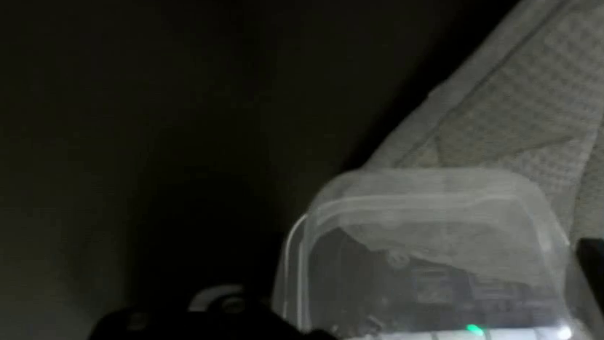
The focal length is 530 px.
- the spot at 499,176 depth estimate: 7.0 in.
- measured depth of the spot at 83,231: 7.9 in.
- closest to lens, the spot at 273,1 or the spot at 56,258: The spot at 273,1.
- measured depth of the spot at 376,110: 6.5 in.
